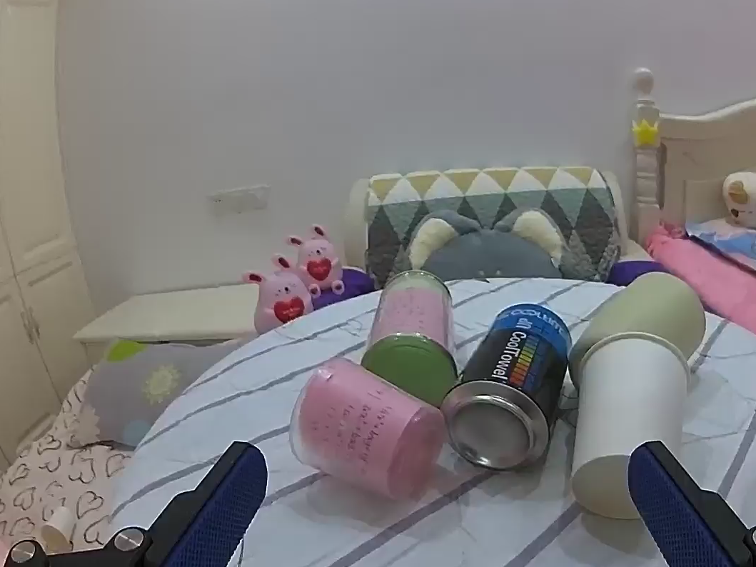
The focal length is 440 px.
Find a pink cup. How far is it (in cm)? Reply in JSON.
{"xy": [356, 427], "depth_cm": 22.1}
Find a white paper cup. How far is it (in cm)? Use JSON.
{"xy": [634, 385], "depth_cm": 21.9}
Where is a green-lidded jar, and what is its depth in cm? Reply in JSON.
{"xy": [412, 330], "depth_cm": 29.7}
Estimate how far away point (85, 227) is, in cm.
143.3
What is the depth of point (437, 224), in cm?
106.0
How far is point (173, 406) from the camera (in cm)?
33.0
